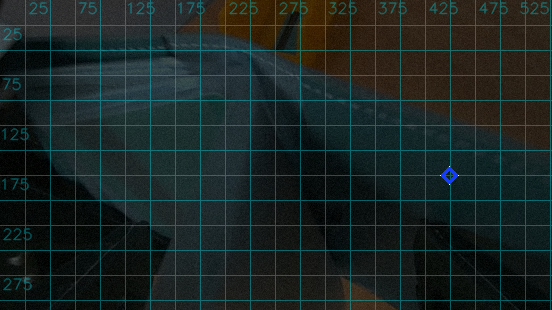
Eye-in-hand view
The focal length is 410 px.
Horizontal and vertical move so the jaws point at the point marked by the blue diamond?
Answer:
0.033 metres to the right, then 0.023 metres up
